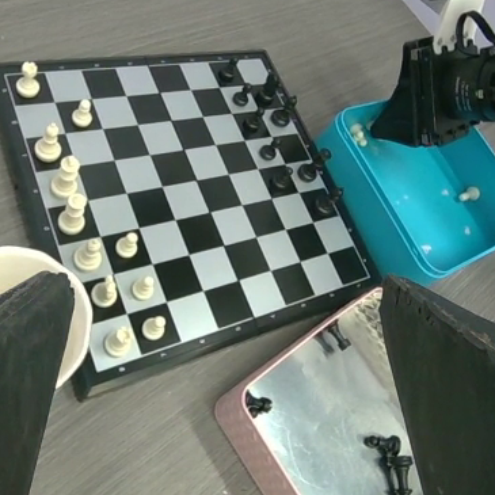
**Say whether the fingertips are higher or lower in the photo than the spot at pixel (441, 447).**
higher

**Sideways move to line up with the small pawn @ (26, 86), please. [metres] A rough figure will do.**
left: 0.17m

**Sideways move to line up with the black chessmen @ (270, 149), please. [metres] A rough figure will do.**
right: 0.04m

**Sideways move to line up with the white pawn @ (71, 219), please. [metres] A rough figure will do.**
left: 0.12m

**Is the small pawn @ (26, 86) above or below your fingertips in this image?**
above

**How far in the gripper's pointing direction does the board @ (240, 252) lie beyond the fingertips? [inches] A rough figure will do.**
7in

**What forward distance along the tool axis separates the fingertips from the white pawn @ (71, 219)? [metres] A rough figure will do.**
0.17m

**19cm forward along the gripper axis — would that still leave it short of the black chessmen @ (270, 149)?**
yes

